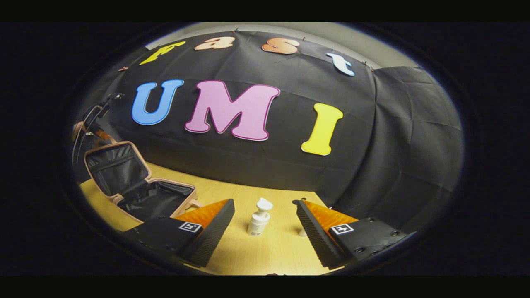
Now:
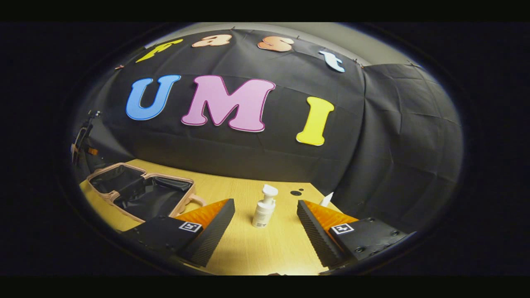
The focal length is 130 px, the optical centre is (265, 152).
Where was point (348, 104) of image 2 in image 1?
[358, 111]
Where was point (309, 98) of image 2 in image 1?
[316, 105]
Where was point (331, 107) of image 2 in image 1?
[340, 114]
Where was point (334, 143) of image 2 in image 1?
[342, 152]
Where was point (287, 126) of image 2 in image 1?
[292, 135]
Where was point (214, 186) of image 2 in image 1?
[215, 192]
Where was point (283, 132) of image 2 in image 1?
[287, 141]
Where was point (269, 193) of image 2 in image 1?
[263, 208]
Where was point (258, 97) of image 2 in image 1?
[262, 104]
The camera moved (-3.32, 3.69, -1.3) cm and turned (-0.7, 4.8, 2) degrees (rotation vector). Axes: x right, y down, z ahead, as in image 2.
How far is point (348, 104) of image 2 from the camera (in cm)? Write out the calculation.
Match in image 1: (358, 111)
Lens distortion: too large to triangulate
Depth by eye ≈ 61.0 cm
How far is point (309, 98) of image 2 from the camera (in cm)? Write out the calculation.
Match in image 1: (316, 105)
Lens distortion: too large to triangulate
Depth by eye ≈ 55.5 cm
